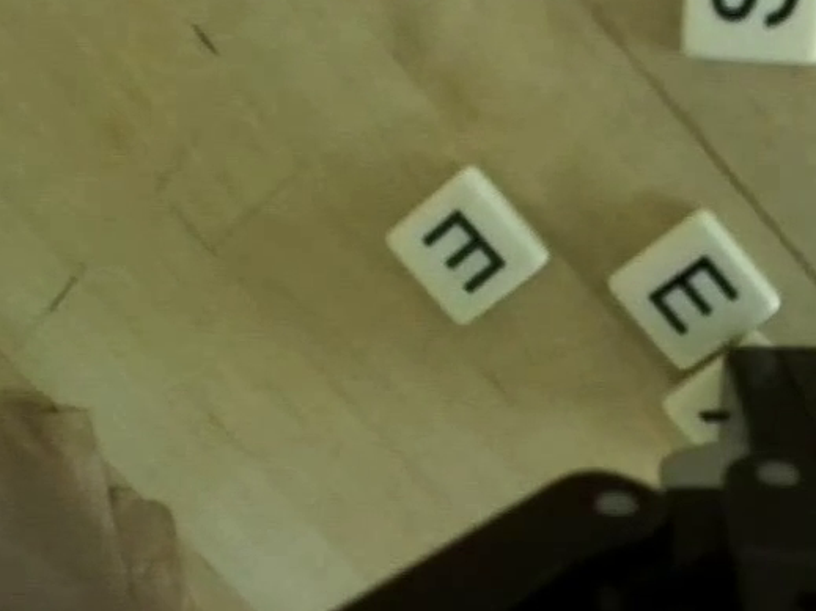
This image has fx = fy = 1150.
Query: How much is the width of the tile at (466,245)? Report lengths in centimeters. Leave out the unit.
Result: 1.9
